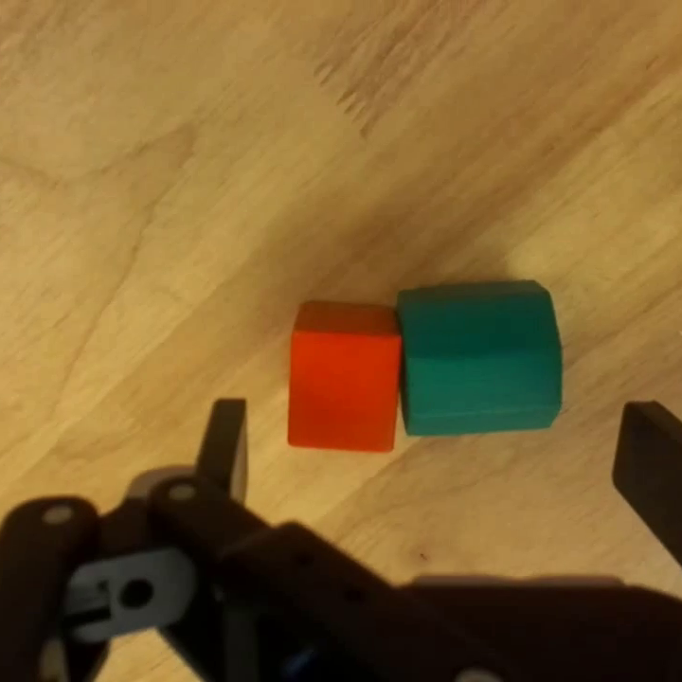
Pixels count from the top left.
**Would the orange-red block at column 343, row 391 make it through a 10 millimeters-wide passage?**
No

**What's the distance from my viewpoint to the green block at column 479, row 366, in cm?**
Around 16.9 centimeters.

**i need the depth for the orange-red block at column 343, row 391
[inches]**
It's about 6.9 inches away.

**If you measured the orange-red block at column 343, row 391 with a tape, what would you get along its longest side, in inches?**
1.6 inches, roughly.

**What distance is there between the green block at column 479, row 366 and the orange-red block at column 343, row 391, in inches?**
Just about 1.3 inches.

